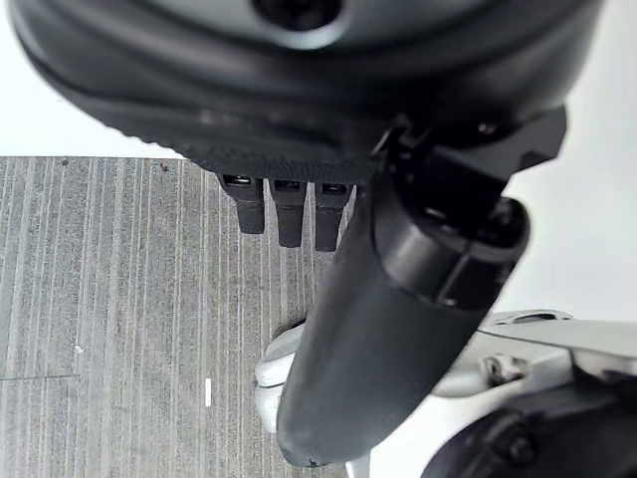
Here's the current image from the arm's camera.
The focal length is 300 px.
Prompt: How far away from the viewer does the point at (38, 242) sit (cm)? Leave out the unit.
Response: 56.6

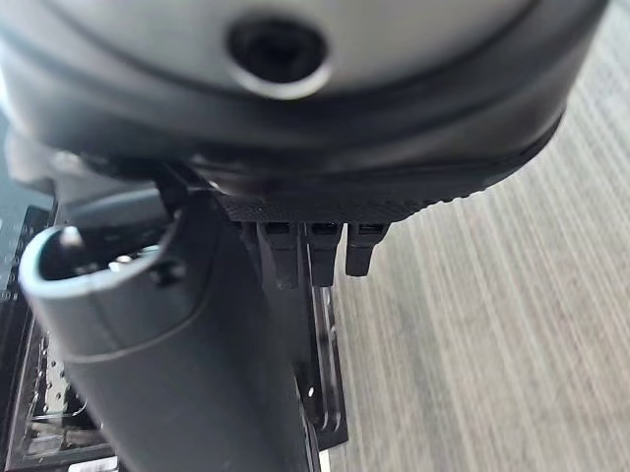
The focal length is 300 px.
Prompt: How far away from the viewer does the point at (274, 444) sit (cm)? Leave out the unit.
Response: 6.9

